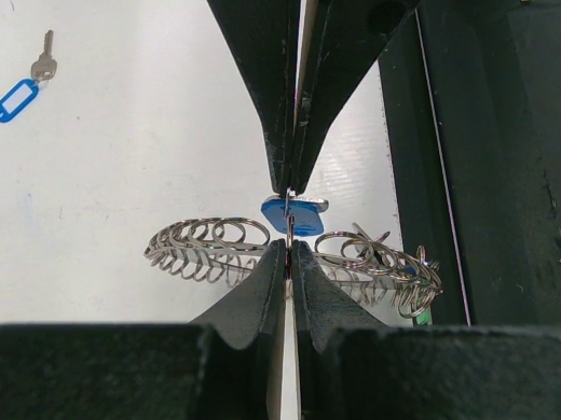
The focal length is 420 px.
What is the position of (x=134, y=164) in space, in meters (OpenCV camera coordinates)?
(-0.119, -0.037, 0.346)

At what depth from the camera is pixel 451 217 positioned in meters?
0.29

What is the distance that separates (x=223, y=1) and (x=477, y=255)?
0.25 metres

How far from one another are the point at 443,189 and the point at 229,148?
0.535 ft

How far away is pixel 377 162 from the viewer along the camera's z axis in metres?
0.31

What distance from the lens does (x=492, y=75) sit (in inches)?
11.76

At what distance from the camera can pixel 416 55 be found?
32.4 centimetres

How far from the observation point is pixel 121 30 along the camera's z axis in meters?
0.38

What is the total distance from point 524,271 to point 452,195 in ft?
0.22

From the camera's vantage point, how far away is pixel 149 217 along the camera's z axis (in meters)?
0.33

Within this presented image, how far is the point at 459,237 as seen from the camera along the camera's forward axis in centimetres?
28.0

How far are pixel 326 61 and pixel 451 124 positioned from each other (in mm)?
232

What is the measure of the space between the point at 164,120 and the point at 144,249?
108 mm

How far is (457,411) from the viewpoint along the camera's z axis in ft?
0.10

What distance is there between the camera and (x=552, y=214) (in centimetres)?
26.8

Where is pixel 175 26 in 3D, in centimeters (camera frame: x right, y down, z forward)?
(-9.3, -16.3, 37.2)

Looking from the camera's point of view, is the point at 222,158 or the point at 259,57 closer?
the point at 259,57

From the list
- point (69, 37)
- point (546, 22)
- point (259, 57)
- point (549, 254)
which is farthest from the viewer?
point (69, 37)

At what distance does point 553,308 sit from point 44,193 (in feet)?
1.27

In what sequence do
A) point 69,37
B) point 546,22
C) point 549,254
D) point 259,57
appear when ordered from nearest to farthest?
point 259,57, point 549,254, point 546,22, point 69,37

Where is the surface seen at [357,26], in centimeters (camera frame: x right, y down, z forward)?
(1.6, -3.8, 8.7)

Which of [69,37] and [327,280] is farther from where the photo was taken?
[69,37]

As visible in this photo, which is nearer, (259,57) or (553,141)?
(259,57)
